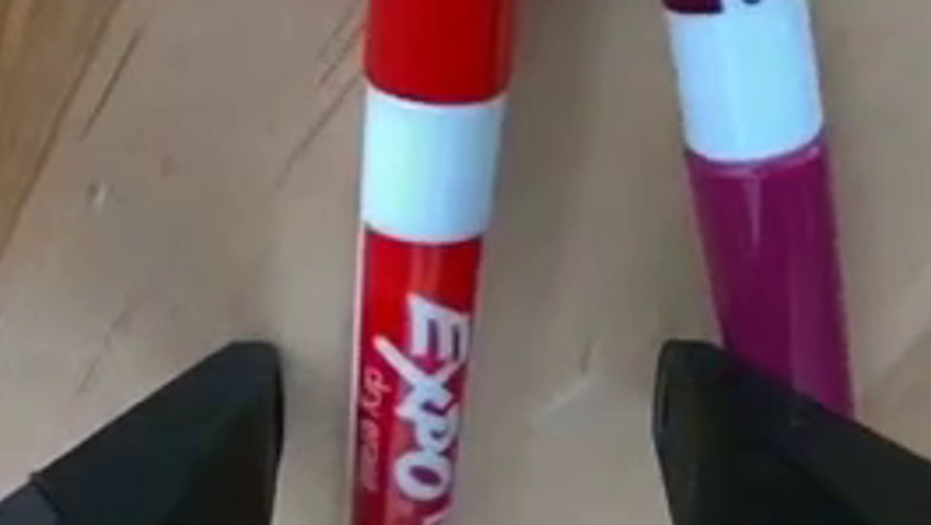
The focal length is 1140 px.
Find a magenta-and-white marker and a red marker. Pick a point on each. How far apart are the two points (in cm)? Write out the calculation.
Magenta-and-white marker: pixel (785, 334), depth ≈ 9.8 cm
Red marker: pixel (446, 138), depth ≈ 8.8 cm
Gap across the image ≈ 3.4 cm
Depth gap = 9.8 − 8.8 = 1.0 cm
Distance = √(gap across the image² + depth gap²) = √(3.4² + 1.0²) = 3.5 cm
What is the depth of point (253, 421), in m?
0.093
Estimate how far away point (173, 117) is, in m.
0.102
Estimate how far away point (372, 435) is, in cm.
10.0
